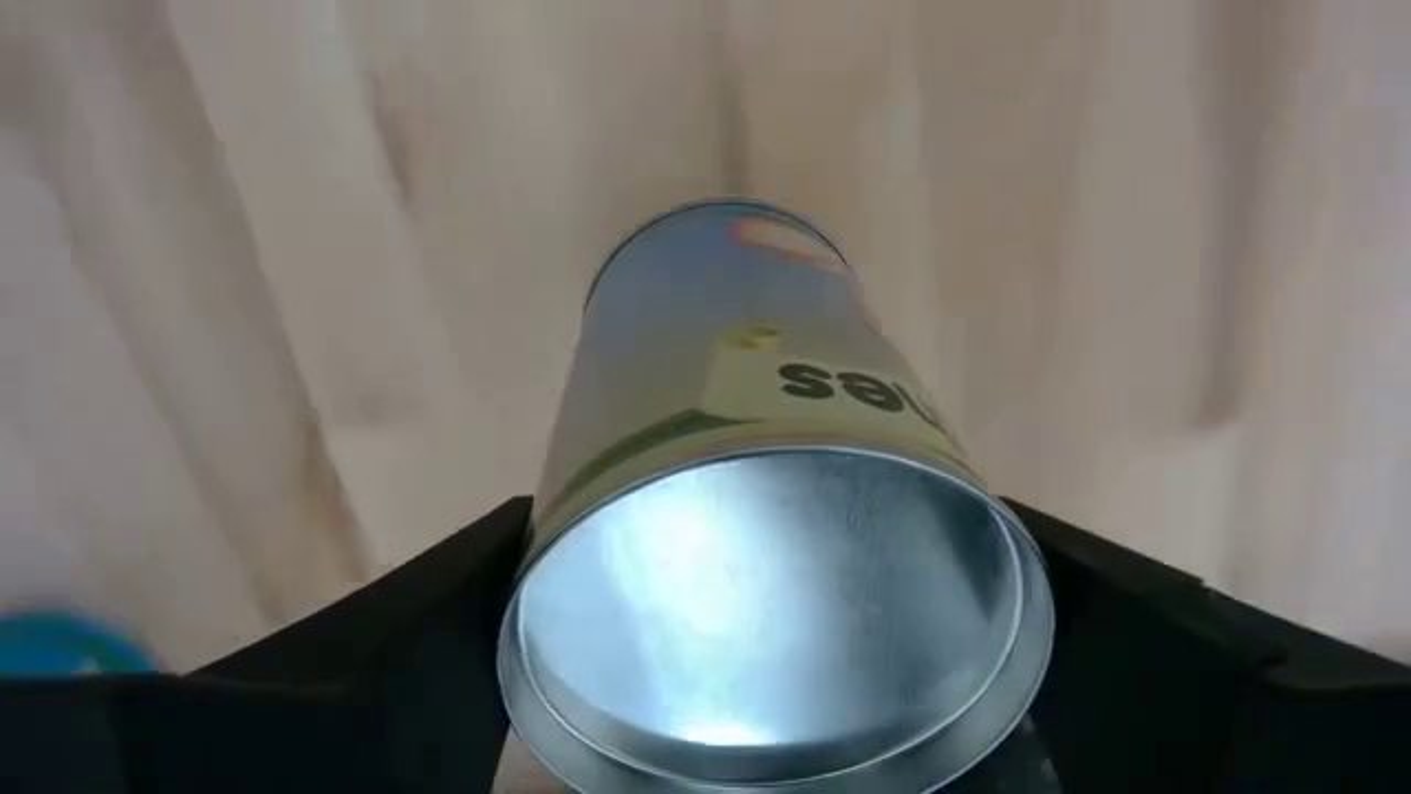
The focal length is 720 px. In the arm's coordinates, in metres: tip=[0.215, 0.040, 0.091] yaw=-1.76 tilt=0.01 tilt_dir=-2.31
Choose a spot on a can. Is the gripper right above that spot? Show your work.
Can: at (761, 508)
Spot straight below the gripper: (768, 524)
Offset right in the image ≈ -0.003 m
Offset up in the image ≈ 0.011 m
Image right, in the arm's axes = (cos(yaw), sin(yaw)) = (cos(-1.76), sin(-1.76)) = (-0.188, -0.982)
Image up, in the arm's axes = (-sin(yaw), cos(yaw)) = (0.982, -0.188)
Move = offset right × image right + offset up × image up = -0.003 × (-0.188, -0.982) + 0.011 × (0.982, -0.188) = (0.011, 0.001) m
Target = tip + move = (0.215, 0.040) + (0.011, 0.001) = (0.226, 0.041) m
Length of the move = √(0.011² + 0.001²) = 0.011 m
Lined up (within 0.02 m)? 0.011 < 0.02, so yes
